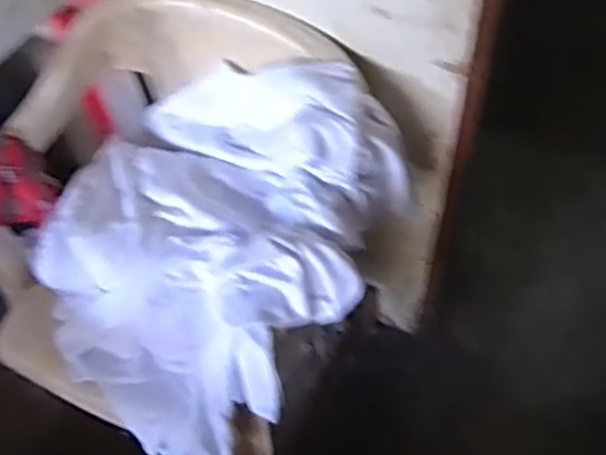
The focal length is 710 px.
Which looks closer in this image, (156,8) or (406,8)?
(406,8)

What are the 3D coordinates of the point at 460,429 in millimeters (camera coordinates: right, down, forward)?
(271, 348, 1222)

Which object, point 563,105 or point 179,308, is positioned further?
point 563,105

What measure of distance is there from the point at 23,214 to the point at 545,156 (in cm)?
154.4

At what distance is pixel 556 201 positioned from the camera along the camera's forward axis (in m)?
2.081

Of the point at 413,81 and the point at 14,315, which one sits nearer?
the point at 413,81

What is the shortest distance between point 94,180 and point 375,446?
0.678m

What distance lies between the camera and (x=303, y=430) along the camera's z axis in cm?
135.2

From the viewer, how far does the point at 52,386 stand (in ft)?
3.708

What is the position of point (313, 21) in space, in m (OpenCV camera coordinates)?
(0.016, -0.301, 1.023)

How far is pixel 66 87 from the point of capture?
1.134 metres

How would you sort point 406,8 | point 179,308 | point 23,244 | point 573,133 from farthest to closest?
point 573,133
point 23,244
point 179,308
point 406,8

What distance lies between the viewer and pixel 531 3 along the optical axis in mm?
2012

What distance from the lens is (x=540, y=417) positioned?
119.3 cm

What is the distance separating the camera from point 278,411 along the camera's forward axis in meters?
0.921

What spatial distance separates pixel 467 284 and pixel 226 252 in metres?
0.794

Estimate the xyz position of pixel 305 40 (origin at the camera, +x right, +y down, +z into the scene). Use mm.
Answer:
(4, -274, 1025)

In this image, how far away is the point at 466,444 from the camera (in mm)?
1203

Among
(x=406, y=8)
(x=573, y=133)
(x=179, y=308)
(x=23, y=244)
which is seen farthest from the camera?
(x=573, y=133)

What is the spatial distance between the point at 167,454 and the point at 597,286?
4.622ft

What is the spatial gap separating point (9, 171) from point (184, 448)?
49.1cm

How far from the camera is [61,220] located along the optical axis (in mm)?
1055

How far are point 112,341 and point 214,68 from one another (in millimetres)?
452
